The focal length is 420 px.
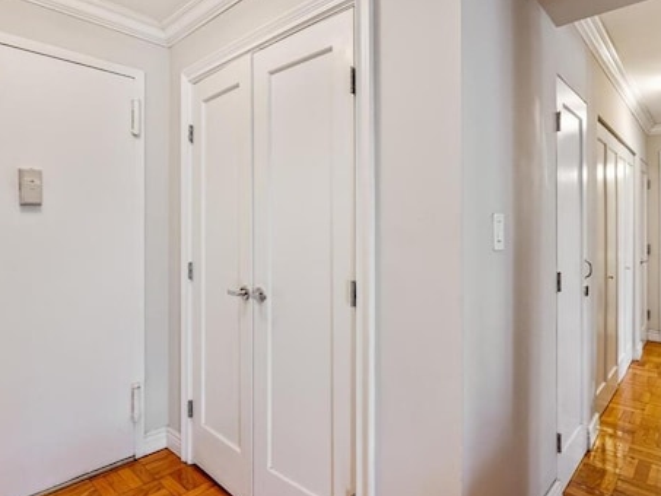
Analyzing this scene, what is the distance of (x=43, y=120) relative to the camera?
6.50ft

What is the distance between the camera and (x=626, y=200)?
3.22 metres

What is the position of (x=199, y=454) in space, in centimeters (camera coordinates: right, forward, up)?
(-65, 220, -103)

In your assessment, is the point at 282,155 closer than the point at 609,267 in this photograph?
Yes

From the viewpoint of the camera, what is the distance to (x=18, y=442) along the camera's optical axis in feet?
6.53

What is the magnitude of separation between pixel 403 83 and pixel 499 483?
1310mm

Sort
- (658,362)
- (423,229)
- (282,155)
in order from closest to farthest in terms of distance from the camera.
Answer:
(423,229)
(282,155)
(658,362)

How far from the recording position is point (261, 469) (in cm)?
179

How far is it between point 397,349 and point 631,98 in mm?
3232

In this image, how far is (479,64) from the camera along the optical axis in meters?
1.17

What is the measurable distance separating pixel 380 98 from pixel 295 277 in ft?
2.38

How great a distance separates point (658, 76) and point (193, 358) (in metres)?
3.62

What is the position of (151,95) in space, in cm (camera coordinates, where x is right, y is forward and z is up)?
(-95, 232, 83)

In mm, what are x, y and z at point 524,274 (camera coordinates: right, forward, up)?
(720, 1476, -99)

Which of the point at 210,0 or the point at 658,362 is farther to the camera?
the point at 658,362

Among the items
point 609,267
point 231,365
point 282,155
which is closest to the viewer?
point 282,155

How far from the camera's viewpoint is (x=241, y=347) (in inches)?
73.9

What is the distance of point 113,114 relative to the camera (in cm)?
217

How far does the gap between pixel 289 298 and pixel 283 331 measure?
14cm

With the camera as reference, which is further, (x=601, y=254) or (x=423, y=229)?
(x=601, y=254)

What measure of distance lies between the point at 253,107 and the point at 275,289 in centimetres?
77

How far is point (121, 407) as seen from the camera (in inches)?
89.2

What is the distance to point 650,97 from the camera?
10.5ft
